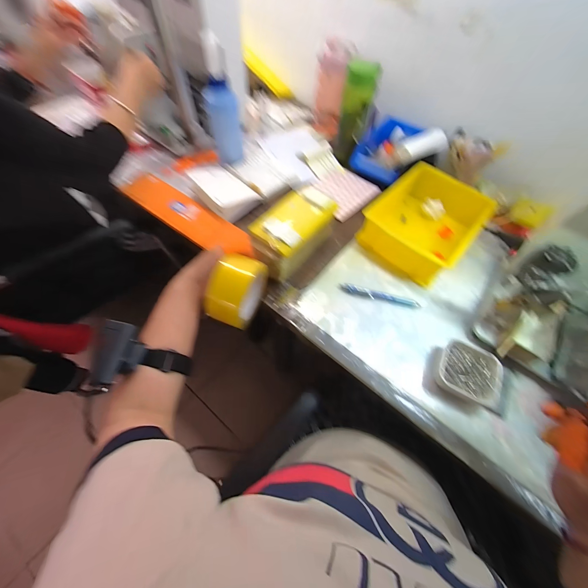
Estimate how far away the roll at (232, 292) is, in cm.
37.1
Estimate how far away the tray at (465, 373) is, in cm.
37.9
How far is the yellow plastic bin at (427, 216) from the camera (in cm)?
50.5
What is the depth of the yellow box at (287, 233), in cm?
45.6
